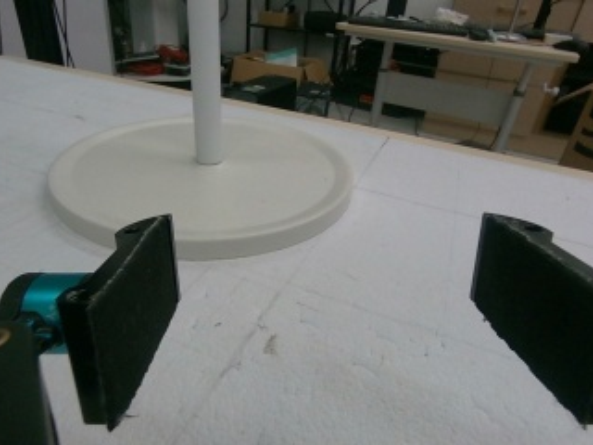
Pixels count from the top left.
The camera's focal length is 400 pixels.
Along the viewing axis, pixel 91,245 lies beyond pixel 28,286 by 139 millimetres.
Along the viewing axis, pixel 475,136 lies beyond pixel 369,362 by 2234 millimetres.
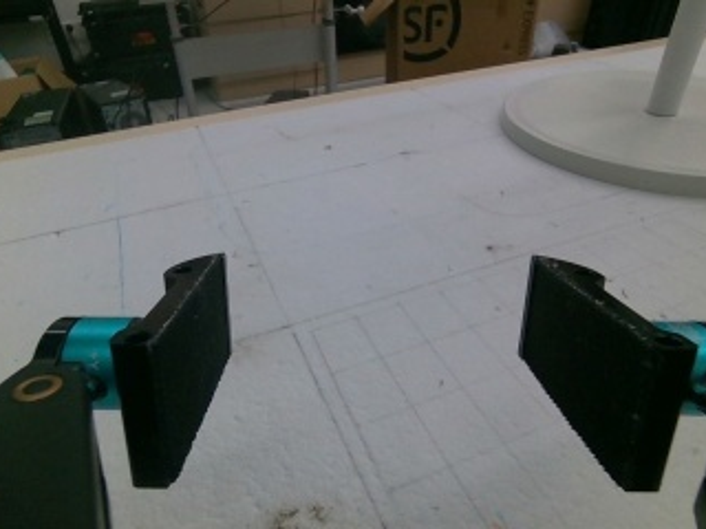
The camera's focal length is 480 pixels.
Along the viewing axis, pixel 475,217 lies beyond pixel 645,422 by 186 millimetres.
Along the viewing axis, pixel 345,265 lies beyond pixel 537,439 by 76 millimetres.
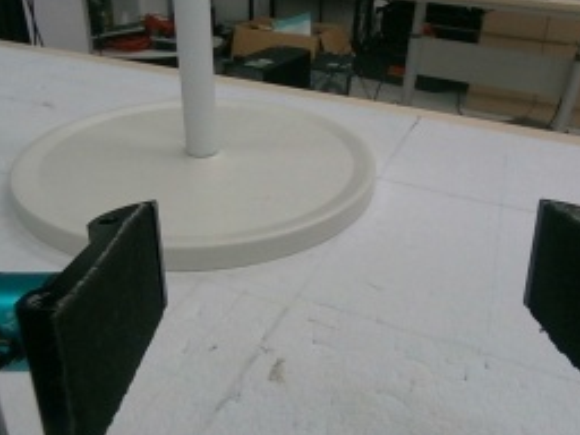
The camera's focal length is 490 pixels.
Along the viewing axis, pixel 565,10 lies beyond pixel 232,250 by 980 millimetres.
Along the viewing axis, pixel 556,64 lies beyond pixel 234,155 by 1331 millimetres.
